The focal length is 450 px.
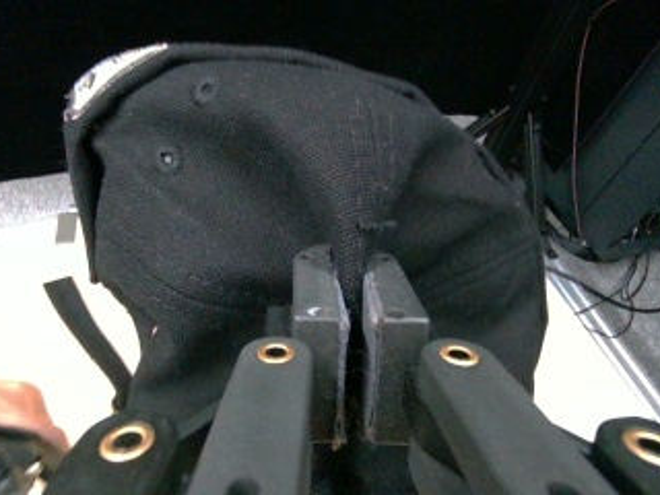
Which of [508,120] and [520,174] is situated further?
[520,174]

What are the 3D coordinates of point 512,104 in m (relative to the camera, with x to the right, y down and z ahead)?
(0.527, -0.417, 1.340)

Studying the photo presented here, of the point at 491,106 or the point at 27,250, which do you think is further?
the point at 491,106

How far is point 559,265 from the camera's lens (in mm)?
1409

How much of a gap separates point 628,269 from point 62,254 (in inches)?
60.41

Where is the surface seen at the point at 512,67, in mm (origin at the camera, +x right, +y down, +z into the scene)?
(527, -525, 1339)

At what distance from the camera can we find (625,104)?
47.60 inches

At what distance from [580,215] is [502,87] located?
0.45m

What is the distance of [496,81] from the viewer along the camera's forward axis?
1368 millimetres

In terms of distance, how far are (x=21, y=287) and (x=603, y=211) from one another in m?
1.40

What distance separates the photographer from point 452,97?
1.37 metres

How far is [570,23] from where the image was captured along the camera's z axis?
1150mm

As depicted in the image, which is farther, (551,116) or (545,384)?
(551,116)

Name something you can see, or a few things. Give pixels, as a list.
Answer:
- cap (273, 176)

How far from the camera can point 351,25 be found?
3.543 ft

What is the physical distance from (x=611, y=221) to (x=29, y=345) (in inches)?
54.88

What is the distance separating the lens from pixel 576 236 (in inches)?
55.33

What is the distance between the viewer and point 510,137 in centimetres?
139.9
